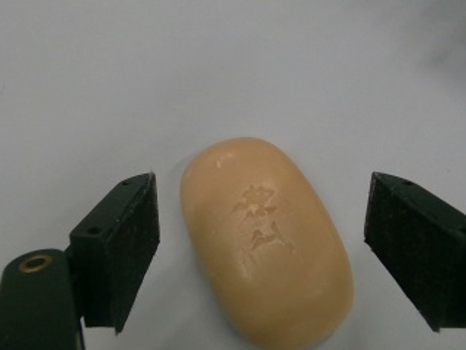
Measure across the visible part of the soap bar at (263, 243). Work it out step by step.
True size: about 5.9 cm
Edges: (206, 275), (325, 210)
Size in pixels = sqrt((325 - 206)^2 + (275 - 210)^2) = 136 px
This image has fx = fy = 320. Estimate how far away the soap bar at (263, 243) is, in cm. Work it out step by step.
Distance from the camera = focal length * true size / size in pixels = 320 * 5.9 / 136 = 13.9 cm
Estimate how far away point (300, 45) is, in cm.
21.5
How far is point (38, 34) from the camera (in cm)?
21.8
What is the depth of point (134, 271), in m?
0.079
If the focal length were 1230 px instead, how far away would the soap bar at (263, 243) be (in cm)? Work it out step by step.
Distance from the camera = focal length * true size / size in pixels = 1230 * 5.9 / 136 = 53.4 cm
